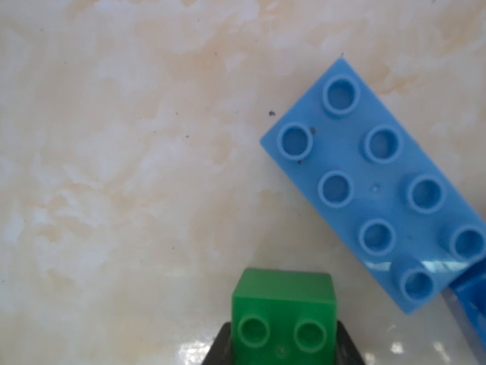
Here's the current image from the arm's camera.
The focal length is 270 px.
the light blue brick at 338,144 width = 0.031 meters.
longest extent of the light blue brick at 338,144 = 0.062 meters.
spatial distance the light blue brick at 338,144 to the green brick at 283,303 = 0.046 meters.
